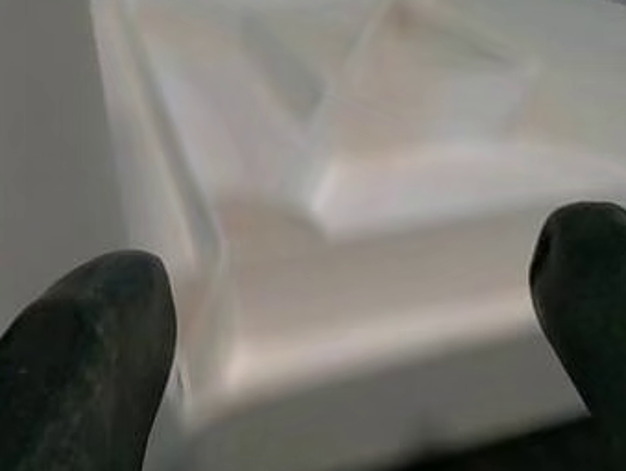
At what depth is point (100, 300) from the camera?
8.0 cm

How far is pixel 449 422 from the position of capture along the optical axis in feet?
0.633

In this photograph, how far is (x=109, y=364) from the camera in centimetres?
7.3

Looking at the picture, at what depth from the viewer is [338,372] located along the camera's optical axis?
17.3 cm

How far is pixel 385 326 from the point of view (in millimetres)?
180

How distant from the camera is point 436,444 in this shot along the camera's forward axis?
0.196m

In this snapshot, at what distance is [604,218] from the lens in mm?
97

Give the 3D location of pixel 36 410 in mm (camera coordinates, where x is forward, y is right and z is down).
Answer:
(64, -24, 15)

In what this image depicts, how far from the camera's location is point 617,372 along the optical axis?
82mm

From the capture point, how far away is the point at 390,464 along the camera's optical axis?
0.194 m
